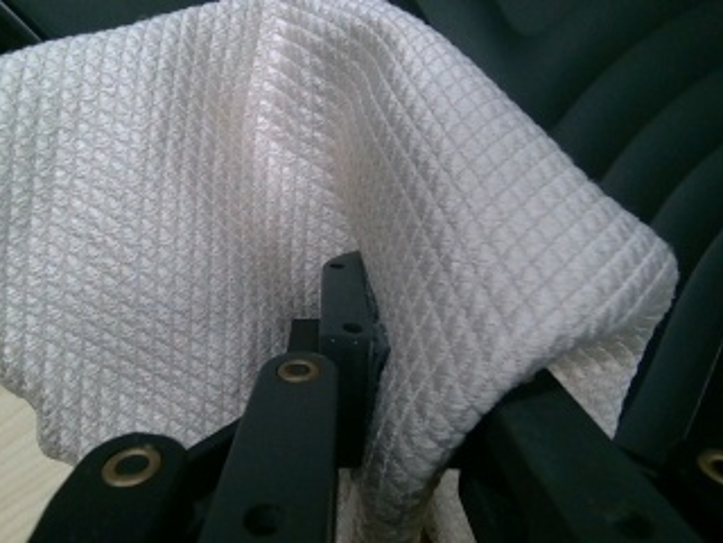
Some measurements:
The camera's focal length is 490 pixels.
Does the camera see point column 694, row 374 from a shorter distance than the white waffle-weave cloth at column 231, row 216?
no
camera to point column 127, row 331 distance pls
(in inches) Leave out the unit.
4.5
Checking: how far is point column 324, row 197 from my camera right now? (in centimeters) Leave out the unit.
12.7
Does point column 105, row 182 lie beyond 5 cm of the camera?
yes
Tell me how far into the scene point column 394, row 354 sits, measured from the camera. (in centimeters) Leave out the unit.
8.5
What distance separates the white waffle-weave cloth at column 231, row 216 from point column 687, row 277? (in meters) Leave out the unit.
0.237
